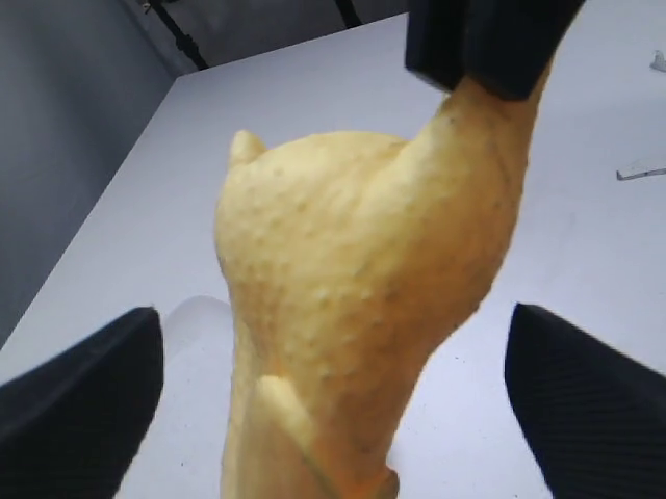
Robot, how far are your fingertips from the chicken near (354, 313) (cm)?
Answer: Approximately 4 centimeters.
